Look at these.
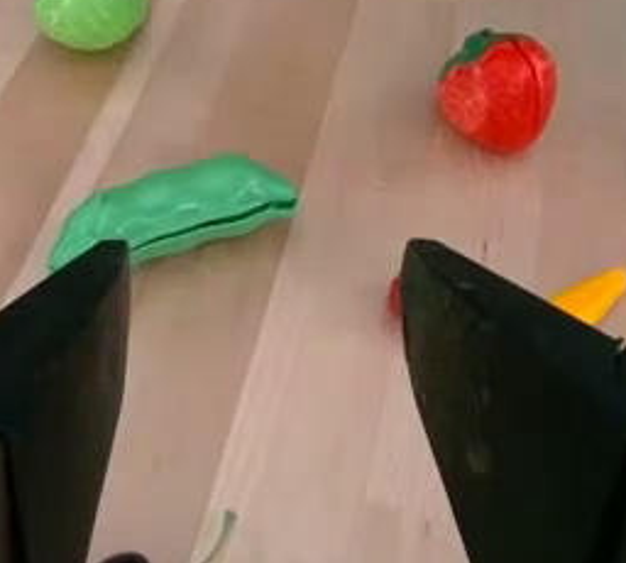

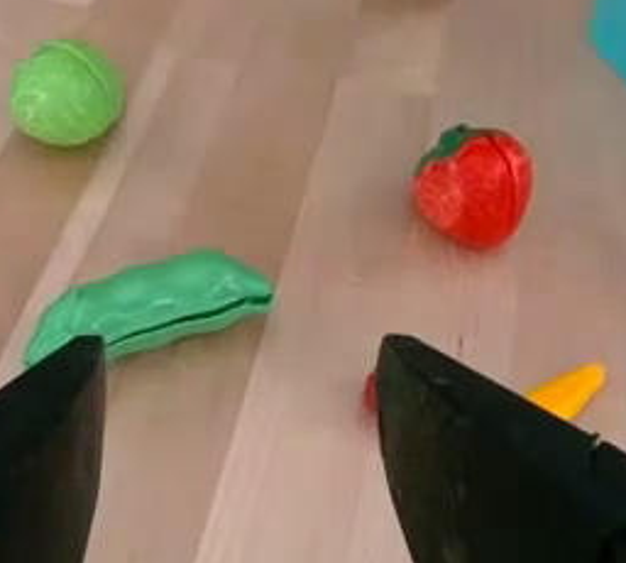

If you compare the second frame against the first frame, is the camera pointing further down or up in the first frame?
down
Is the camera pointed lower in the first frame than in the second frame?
yes
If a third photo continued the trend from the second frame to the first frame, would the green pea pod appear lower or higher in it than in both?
higher
